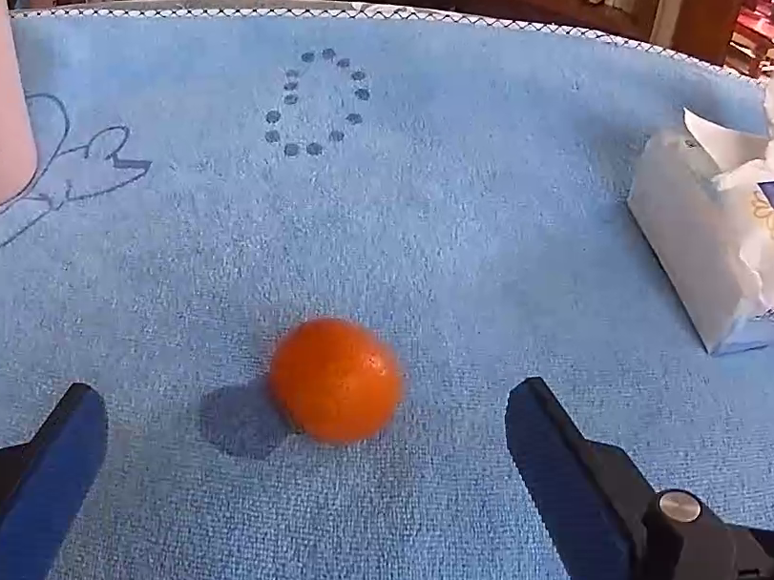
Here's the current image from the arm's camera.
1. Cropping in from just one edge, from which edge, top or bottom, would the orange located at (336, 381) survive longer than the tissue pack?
Top.
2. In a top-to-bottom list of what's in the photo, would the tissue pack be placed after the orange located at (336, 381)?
No.
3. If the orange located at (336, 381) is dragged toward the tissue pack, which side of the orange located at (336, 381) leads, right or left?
Right.
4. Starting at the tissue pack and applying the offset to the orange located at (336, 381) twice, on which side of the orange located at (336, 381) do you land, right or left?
Left.
